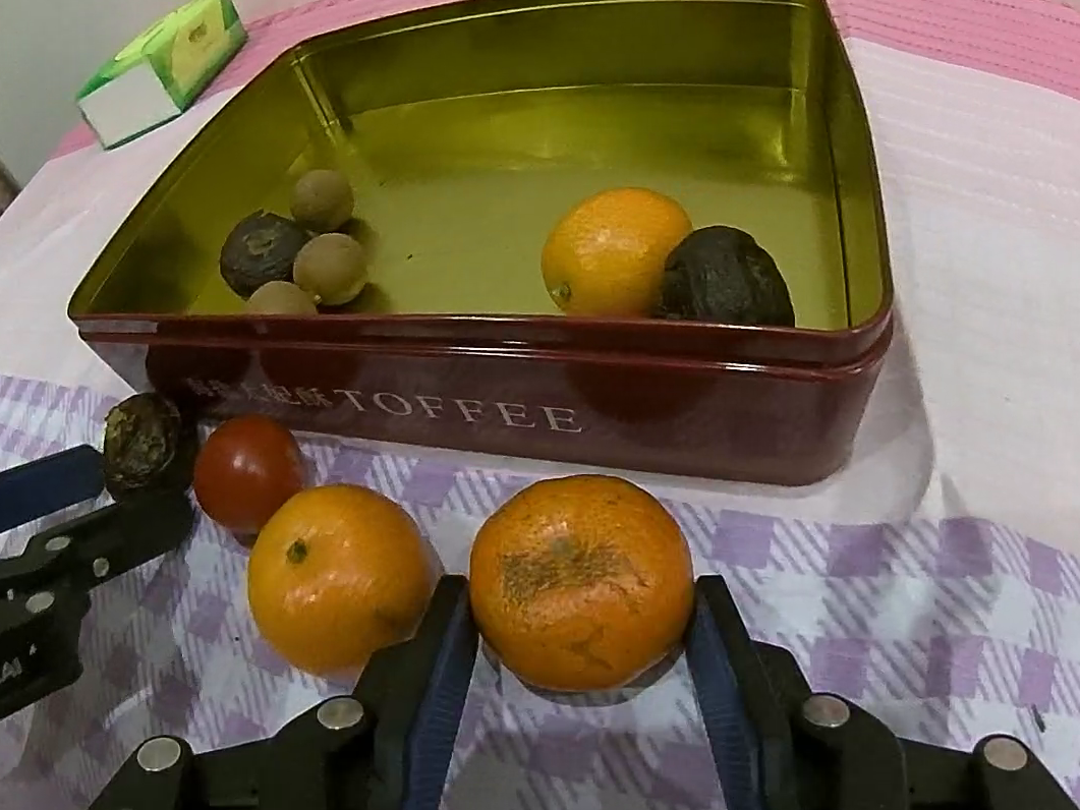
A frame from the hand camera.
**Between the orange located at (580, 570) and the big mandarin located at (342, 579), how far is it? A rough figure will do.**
2 in.

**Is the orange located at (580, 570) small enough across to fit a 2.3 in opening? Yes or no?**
Yes.

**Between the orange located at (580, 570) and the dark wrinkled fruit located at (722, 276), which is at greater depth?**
The dark wrinkled fruit.

